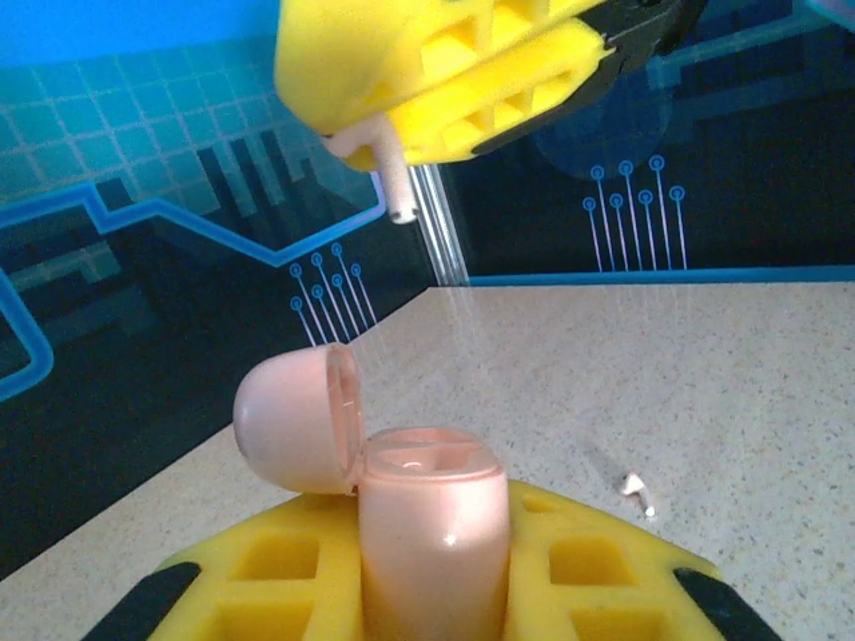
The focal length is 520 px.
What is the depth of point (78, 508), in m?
0.497
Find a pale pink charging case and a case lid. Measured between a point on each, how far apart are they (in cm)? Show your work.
Pale pink charging case: pixel (429, 486), depth ≈ 6.0 cm
Case lid: pixel (298, 403), depth ≈ 6.4 cm
Gap across the image ≈ 1.8 cm
Depth gap = 6.4 − 6.0 = 0.4 cm
Total distance = √(gap across the image² + depth gap²) = √(1.8² + 0.4²) = 1.8 cm
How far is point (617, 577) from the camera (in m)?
0.062
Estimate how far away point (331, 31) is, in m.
0.085
